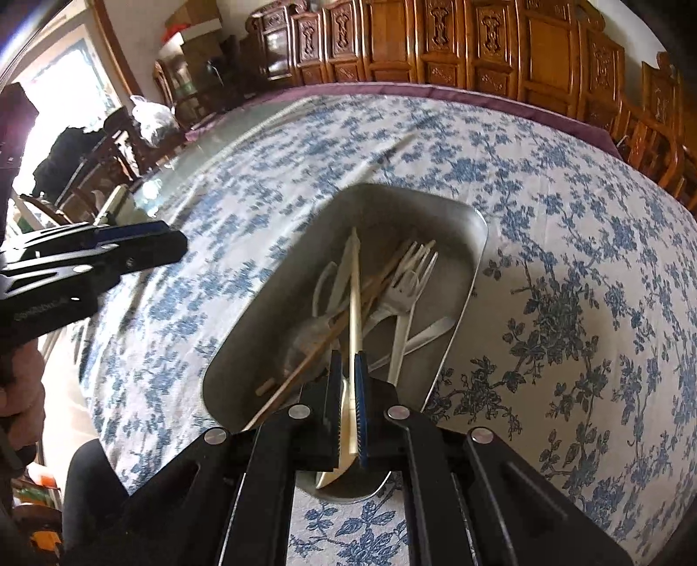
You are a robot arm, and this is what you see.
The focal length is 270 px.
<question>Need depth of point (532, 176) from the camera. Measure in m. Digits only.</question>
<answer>0.263</answer>
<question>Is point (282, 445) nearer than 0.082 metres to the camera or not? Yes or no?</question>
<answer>yes</answer>
